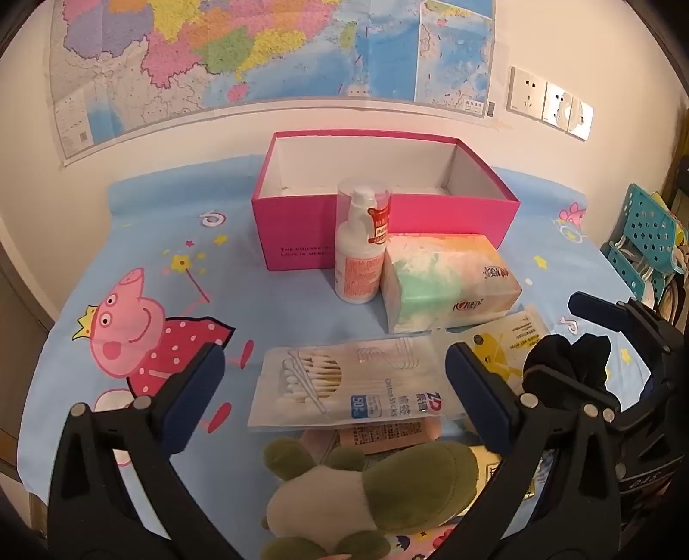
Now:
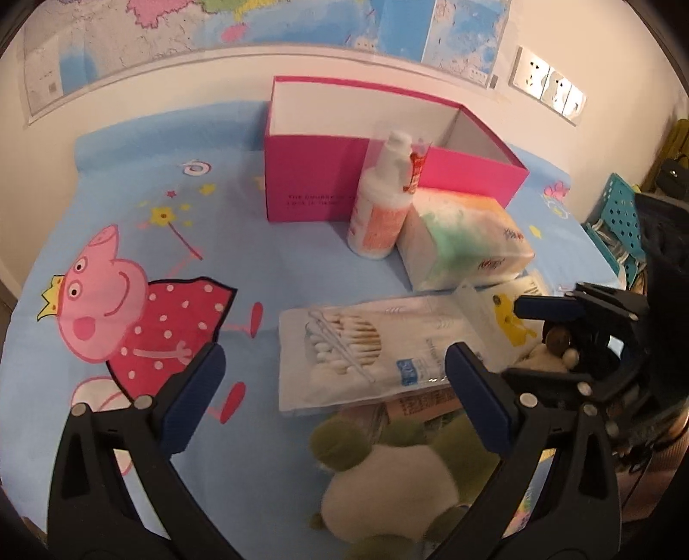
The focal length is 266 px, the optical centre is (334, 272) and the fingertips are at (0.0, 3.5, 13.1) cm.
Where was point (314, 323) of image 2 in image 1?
[289, 360]
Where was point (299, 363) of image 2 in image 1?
[271, 392]
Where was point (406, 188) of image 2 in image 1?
[372, 240]
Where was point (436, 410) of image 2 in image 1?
[386, 444]
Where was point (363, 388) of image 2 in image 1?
[315, 416]
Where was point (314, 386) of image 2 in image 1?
[277, 410]
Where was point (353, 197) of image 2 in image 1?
[334, 248]
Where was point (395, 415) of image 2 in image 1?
[345, 443]
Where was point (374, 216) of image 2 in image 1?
[349, 266]
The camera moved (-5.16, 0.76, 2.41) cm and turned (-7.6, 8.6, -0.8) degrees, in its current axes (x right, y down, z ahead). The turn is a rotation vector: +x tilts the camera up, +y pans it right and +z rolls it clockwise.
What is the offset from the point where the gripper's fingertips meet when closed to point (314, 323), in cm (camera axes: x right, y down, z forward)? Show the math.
Same point in image 1: (289, 360)
Lens distortion: small
With the camera's turn undone = (289, 360) rotated by (7.6, -8.6, 0.8) degrees = (248, 324)
Parallax in x = 248 − 314 = -66 px
Pixels from centre = 248 − 334 = -86 px
Depth = (focal length × move right − pixels from centre × move ahead) / parallax = (266 × (-5.16) − (-86) × 2.41) / (-66) = (-1372.56 − (-207.26)) / (-66) = -1165.3 / (-66) = 17.7 cm
Right of the camera = (x − centre x) × depth / focal length = (314 − 334) × 17.7 / 266 = -1.3 cm
Down from the camera = (y − centre y) × depth / focal length = (323 − 272) × 17.7 / 266 = 3.4 cm
Offset = (right, down, depth) − fingertips = (-1.3, 3.4, 17.7) − (0.0, 3.5, 13.1) = (-1.3, -0.1, 4.6) cm
Is that point where the fingertips would close? no
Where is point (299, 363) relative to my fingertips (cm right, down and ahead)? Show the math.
Same point in image 1: (271, 392)
Lens distortion: too large to triangulate
Depth ≈ 14.6 cm
Right of the camera ≈ -2.0 cm
Down from the camera ≈ 5.2 cm
Offset = (right, down, depth) − fingertips = (-2.0, 5.2, 14.6) − (0.0, 3.5, 13.1) = (-2.0, 1.7, 1.5) cm
Is that point where the fingertips would close? no
